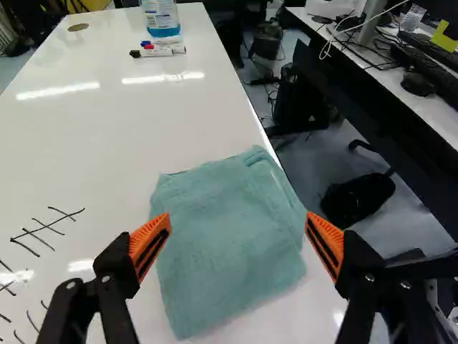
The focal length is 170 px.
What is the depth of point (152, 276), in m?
0.20
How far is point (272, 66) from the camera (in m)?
1.79
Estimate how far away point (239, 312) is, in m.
0.19
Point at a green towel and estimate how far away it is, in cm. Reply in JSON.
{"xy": [230, 256], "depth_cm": 18.0}
